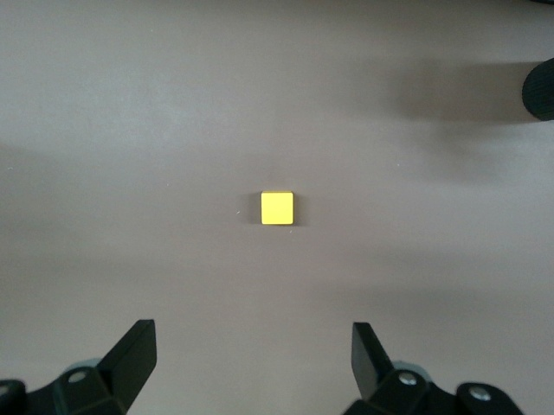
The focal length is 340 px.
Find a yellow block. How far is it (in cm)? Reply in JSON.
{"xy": [278, 203], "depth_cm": 53.0}
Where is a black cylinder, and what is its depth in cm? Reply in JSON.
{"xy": [537, 94], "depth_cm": 51.8}
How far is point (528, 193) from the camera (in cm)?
56.8
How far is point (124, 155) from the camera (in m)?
0.573
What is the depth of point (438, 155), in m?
0.563
